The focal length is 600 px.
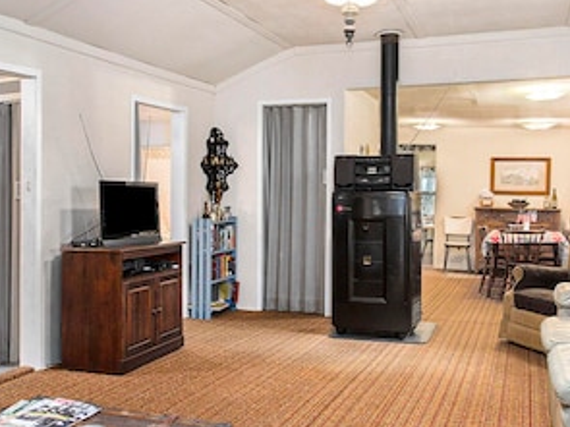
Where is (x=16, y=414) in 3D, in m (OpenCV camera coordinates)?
(-1.02, 0.77, 2.36)

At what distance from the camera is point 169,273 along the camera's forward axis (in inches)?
184

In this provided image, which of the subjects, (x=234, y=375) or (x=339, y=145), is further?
(x=339, y=145)

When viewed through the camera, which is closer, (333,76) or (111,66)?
(111,66)

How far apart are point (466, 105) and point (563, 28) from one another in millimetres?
2664

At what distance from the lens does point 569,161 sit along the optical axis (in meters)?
9.64

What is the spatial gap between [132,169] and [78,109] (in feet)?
2.50

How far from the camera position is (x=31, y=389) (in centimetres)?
383

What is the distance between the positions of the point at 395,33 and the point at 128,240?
116 inches

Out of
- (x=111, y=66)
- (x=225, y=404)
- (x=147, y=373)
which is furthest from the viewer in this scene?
(x=111, y=66)

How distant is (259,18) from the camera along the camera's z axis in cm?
509

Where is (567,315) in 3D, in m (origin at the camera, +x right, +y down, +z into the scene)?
(1.78, 0.65, 3.75)

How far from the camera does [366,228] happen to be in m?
5.03

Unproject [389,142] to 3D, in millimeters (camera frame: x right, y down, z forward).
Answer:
(925, -630, 5283)

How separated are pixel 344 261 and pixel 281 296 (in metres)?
1.46

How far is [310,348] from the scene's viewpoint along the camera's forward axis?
4807mm

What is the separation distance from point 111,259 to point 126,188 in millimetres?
601

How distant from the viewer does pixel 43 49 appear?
4.25 m

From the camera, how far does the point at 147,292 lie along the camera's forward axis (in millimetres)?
4400

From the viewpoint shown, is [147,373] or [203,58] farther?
[203,58]

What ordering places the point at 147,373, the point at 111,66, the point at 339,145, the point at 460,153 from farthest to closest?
the point at 460,153
the point at 339,145
the point at 111,66
the point at 147,373

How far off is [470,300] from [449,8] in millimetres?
3741

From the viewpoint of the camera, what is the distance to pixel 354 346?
4.88 m
